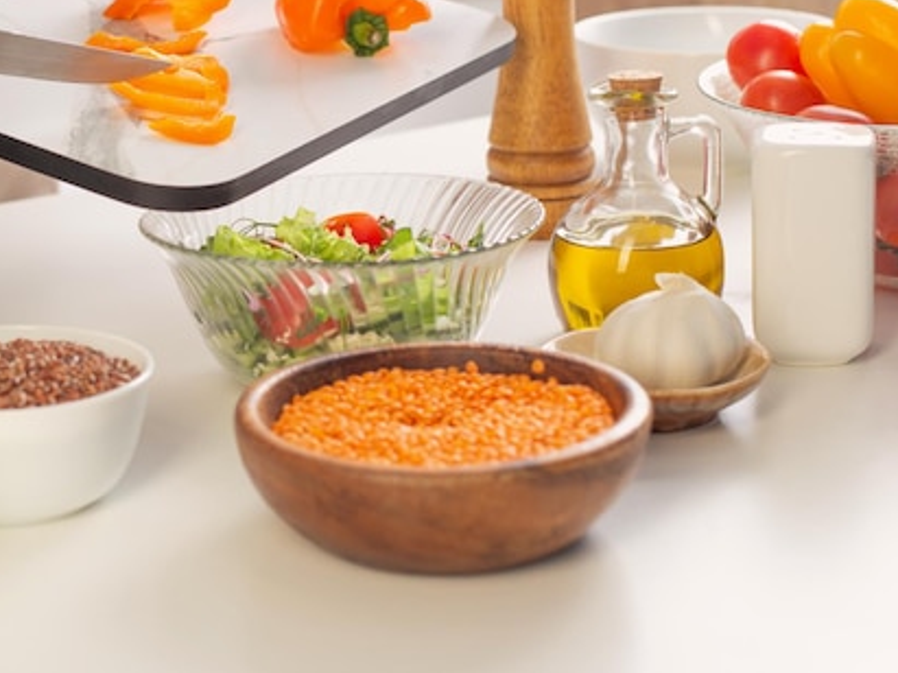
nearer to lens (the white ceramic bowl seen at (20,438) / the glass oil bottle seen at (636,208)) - The white ceramic bowl
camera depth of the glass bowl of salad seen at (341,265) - 1.36m
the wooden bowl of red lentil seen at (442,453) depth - 1.21m
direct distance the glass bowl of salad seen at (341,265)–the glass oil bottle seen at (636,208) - 0.17m
